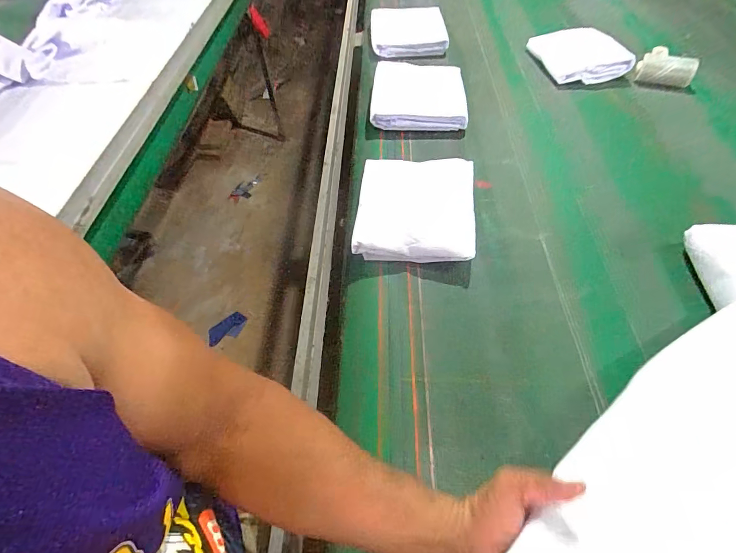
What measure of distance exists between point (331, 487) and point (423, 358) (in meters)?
0.249

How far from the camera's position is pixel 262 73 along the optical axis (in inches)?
95.28

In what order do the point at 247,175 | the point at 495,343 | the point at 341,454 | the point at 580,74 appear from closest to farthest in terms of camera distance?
the point at 341,454 → the point at 495,343 → the point at 580,74 → the point at 247,175

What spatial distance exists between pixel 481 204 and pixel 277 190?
159.0 cm

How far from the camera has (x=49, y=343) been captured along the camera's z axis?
0.177 m

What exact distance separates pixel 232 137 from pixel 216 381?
7.133 feet

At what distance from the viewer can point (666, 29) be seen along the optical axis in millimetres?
1224

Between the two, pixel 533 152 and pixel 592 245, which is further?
pixel 533 152

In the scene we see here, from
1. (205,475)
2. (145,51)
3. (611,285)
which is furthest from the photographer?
(145,51)

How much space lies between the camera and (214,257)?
1.854 metres

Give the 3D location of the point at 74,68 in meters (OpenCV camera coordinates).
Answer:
(-0.847, -0.601, 1.122)

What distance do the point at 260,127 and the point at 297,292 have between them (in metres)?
1.325

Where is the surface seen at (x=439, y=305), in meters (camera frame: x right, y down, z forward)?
(0.110, 0.044, 0.596)

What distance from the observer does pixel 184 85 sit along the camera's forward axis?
114.8 cm

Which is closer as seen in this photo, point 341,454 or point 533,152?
point 341,454

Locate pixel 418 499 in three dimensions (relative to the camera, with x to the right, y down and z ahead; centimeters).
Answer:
(4.5, 20.0, 34.9)

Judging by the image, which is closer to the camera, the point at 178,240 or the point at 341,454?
the point at 341,454

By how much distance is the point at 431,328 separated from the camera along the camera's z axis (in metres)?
0.576

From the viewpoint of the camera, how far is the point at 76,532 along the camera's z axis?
0.170 m

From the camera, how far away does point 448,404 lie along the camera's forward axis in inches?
20.27

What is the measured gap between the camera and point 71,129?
3.727ft

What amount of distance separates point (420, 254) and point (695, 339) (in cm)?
36.5

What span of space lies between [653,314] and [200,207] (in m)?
2.010
